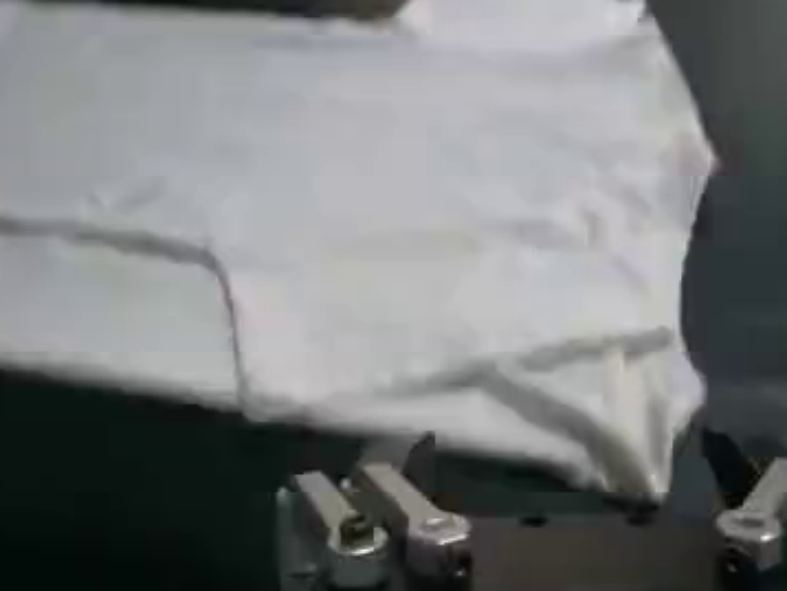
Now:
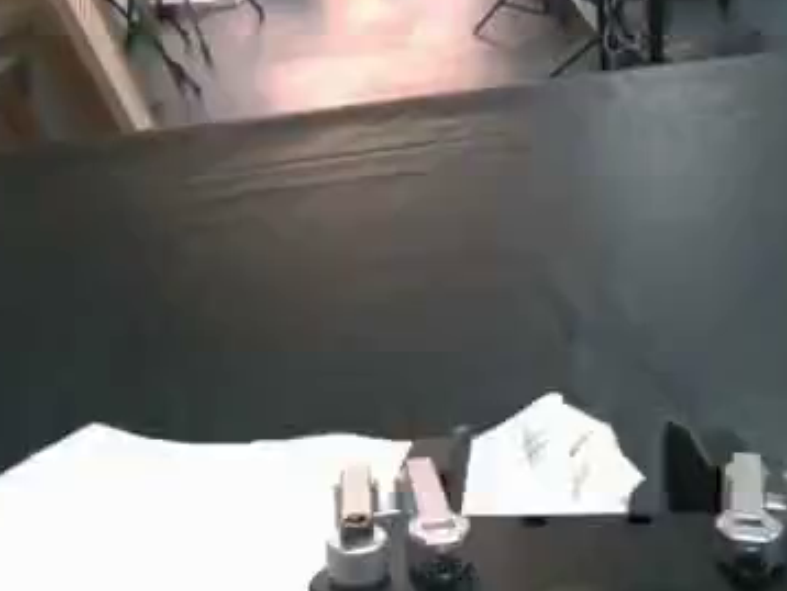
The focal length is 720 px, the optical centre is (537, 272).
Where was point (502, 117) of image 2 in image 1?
out of view
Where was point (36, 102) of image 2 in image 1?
out of view
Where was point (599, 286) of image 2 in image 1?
[704, 96]
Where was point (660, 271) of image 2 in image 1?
[745, 94]
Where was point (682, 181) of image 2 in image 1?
[776, 45]
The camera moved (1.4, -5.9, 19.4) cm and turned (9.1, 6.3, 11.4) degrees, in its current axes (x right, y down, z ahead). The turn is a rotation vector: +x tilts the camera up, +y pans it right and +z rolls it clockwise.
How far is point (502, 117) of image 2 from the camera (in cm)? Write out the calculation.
Same point in image 1: out of view, so can't triangulate
Depth ~ 44.5 cm
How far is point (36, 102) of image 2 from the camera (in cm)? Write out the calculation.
Same point in image 1: out of view, so can't triangulate
Depth ~ 104.8 cm
